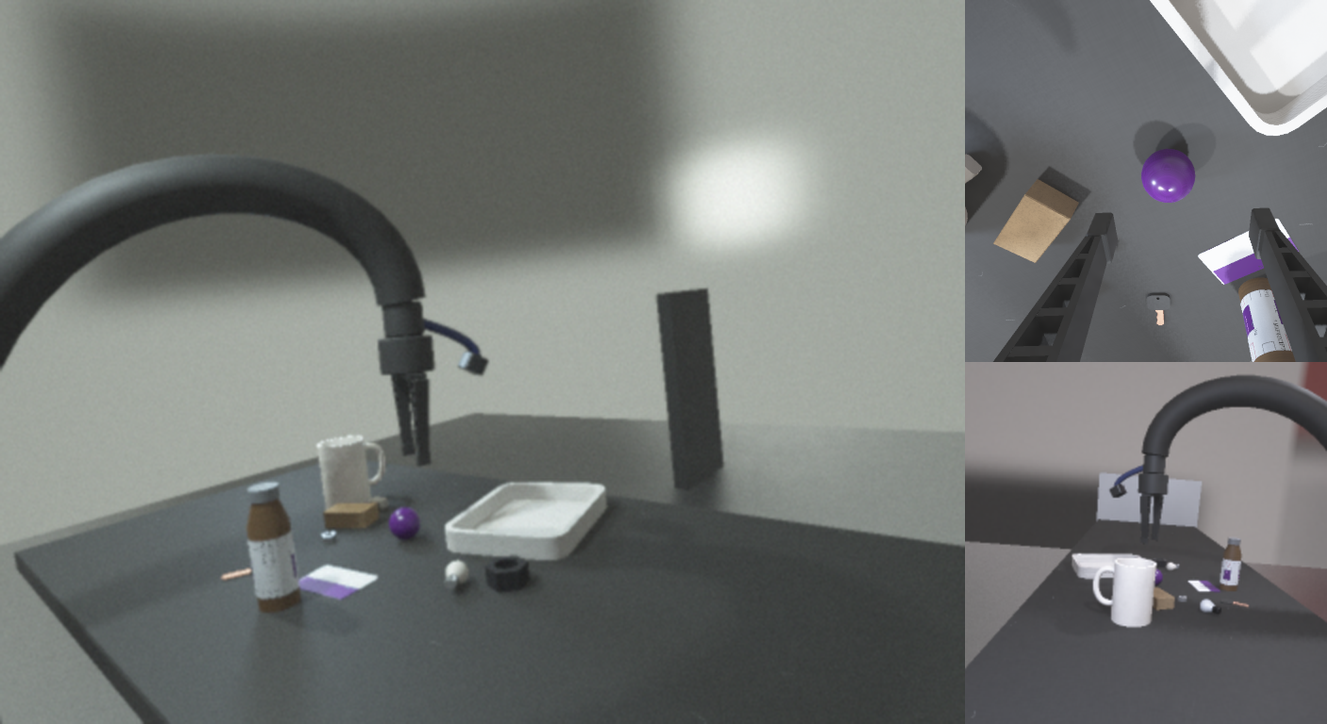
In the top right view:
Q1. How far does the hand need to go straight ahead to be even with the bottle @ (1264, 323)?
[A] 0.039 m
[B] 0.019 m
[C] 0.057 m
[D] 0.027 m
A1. [C]

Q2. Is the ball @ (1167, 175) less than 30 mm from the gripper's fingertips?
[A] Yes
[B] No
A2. [B]

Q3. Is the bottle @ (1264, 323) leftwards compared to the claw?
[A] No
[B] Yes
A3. [A]

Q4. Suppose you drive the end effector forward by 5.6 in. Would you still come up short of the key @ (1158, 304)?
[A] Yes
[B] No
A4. [B]

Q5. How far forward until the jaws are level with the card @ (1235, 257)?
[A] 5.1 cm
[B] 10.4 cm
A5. [B]

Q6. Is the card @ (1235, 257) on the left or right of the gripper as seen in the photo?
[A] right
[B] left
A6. [A]

